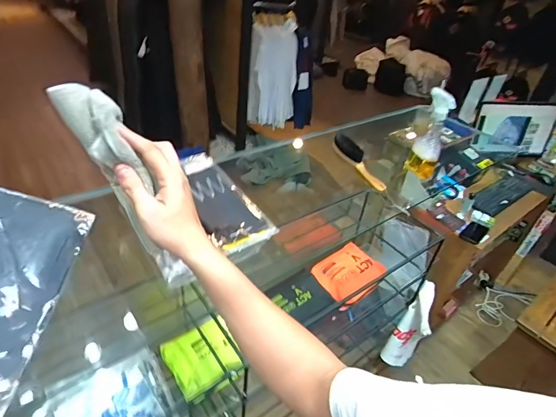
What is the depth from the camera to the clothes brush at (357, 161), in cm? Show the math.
Edge pixels: (334, 137), (386, 187)
Actual size parallel to the image plane: about 19.0 cm
Size in pixels = sqrt((386 - 334)^2 + (187 - 137)^2) = 72 px
Focal length: about 350 px
Distance = focal length * actual size / size in pixels = 350 * 19.0 / 72 = 92.4 cm
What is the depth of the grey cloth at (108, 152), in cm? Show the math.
Edge pixels: (52, 86), (160, 250)
Actual size parallel to the image plane: about 21.2 cm
Size in pixels = sqrt((160 - 52)^2 + (250 - 86)^2) = 196 px
Distance = focal length * actual size / size in pixels = 350 * 21.2 / 196 = 37.9 cm
